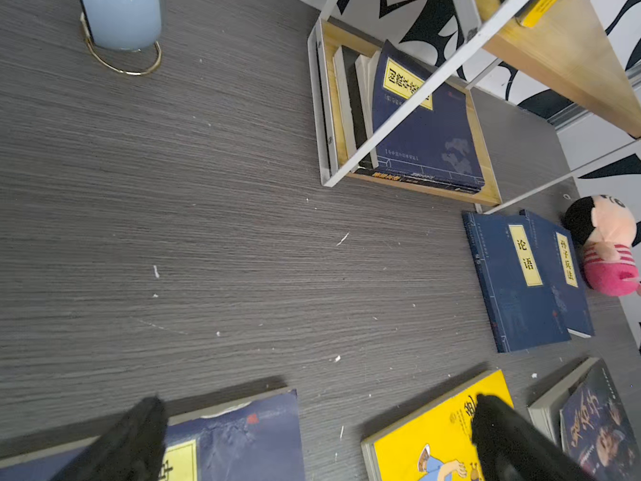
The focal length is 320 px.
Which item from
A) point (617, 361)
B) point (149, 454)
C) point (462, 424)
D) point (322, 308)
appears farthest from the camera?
point (617, 361)

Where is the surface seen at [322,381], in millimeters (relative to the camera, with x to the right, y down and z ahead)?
(2, 120, 296)

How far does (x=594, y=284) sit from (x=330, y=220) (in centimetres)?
55.9

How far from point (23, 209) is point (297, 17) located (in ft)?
1.25

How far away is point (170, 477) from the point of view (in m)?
0.21

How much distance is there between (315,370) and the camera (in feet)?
0.97

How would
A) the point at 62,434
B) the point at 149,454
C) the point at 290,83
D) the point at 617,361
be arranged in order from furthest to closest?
1. the point at 617,361
2. the point at 290,83
3. the point at 62,434
4. the point at 149,454

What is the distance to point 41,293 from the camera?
8.43 inches

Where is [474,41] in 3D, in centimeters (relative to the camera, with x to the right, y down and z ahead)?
(9.5, -11.4, 19.6)

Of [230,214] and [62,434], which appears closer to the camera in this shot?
[62,434]

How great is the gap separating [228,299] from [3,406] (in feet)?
0.48

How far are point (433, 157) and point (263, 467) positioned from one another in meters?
0.34

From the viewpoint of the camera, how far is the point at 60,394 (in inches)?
8.07

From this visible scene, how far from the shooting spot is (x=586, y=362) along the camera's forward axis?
0.52 m

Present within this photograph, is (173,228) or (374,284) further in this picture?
(374,284)

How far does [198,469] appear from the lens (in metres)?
0.22

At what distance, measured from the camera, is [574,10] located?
0.32 metres

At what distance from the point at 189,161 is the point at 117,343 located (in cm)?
15.3

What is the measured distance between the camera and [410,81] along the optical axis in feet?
1.24

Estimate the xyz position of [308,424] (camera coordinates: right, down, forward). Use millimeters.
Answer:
(-10, 147, 279)

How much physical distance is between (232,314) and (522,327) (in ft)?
1.30

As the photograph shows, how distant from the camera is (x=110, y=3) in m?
0.22

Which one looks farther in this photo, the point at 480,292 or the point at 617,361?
the point at 617,361
